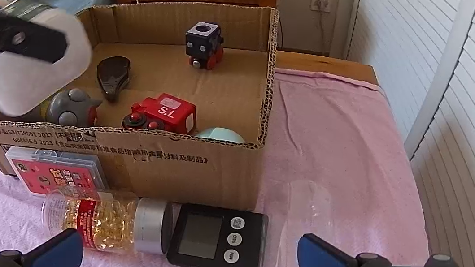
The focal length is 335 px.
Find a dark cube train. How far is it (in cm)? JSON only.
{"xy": [202, 43], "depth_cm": 35.0}
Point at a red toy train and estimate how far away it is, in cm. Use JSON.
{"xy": [164, 114], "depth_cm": 28.3}
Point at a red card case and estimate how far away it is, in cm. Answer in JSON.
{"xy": [57, 174], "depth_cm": 25.3}
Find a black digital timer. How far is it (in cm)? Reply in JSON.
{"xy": [218, 239], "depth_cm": 24.0}
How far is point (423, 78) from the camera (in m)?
0.587
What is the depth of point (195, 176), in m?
0.236
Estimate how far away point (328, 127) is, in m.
0.322
